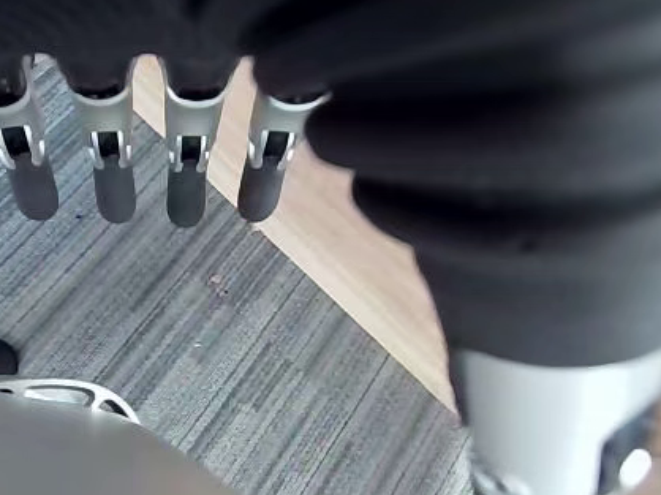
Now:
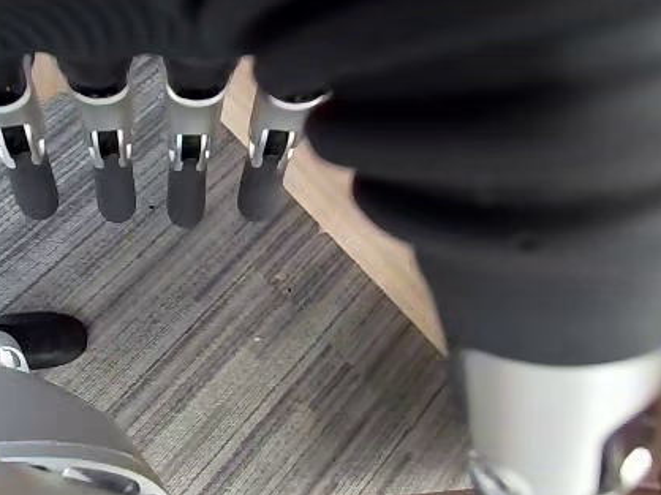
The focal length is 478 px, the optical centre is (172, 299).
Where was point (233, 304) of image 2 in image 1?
[170, 312]
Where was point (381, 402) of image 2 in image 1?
[322, 394]
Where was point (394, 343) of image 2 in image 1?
[331, 335]
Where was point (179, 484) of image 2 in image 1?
out of view
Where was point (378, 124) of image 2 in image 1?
on the gripper
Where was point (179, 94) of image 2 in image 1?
on the gripper
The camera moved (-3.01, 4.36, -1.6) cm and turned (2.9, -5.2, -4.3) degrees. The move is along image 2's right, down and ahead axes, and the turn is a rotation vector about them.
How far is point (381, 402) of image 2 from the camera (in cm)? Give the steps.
In image 1: (322, 394)
Lens distortion: small
With the camera's turn undone = (322, 394) rotated by (-2.9, 5.2, 4.3) degrees = (364, 436)
Parallax in y = 436 − 402 = 34 px
Pixels from centre = 436 − 299 = 137 px
Depth = (focal length × move down − pixels from centre × move ahead) ÷ parallax = (478 × 4.36 − 137 × (-1.6)) ÷ 34 = (2084.08 − (-219.2)) ÷ 34 = 2303.28 ÷ 34 = 67.7 cm
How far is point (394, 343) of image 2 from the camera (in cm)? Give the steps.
In image 1: (331, 335)
Lens distortion: small
With the camera's turn undone = (331, 335) rotated by (-2.9, 5.2, 4.3) degrees = (378, 375)
Parallax in y = 375 − 343 = 32 px
Pixels from centre = 375 − 299 = 76 px
Depth = (focal length × move down − pixels from centre × move ahead) ÷ parallax = (478 × 4.36 − 76 × (-1.6)) ÷ 32 = (2084.08 − (-121.6)) ÷ 32 = 2205.68 ÷ 32 = 68.9 cm
